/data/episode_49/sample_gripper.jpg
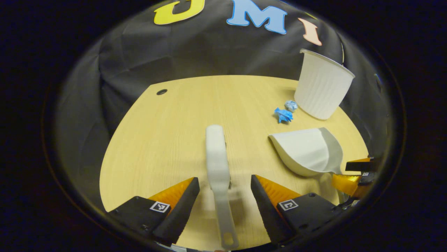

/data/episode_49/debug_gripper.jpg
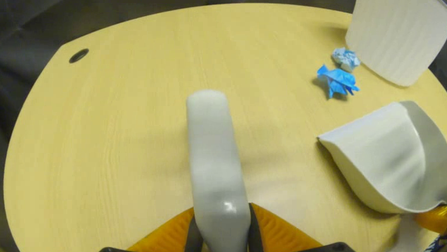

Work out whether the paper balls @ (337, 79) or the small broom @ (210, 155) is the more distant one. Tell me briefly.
The paper balls lies farther out.
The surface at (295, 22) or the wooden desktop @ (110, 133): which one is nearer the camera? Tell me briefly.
The wooden desktop @ (110, 133) is closest.
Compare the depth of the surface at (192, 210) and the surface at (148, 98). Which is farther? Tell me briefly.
It would be the surface at (148, 98).
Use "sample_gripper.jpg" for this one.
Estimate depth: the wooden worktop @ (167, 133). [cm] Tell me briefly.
Estimated at 29.4 cm.
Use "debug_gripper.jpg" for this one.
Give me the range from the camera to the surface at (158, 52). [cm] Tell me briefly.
It's about 29.4 cm away.
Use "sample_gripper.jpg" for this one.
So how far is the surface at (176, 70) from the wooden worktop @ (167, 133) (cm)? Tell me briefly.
Somewhere around 43.2 cm.
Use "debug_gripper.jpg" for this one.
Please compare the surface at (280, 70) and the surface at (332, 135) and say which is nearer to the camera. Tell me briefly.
Going with the surface at (332, 135).
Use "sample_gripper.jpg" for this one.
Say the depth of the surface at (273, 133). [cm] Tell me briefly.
Estimated at 29.2 cm.
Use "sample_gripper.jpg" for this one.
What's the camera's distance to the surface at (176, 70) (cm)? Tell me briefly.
Somewhere near 49.9 cm.
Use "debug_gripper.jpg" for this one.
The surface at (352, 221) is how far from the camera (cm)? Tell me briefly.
The camera is 14.1 cm from the surface at (352, 221).
